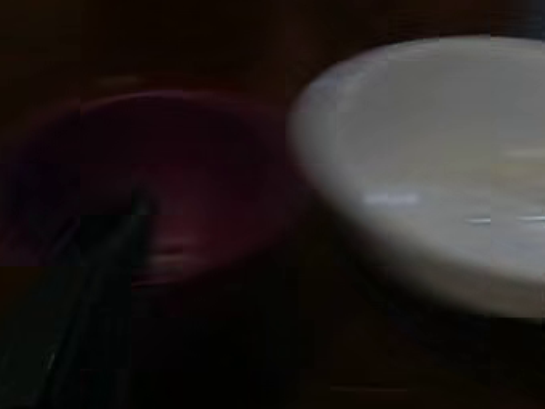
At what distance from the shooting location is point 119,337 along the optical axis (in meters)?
0.089

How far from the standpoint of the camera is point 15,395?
0.227 ft

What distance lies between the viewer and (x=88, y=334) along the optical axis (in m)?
0.080

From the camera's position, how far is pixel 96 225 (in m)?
0.096

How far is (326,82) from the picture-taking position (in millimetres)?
256
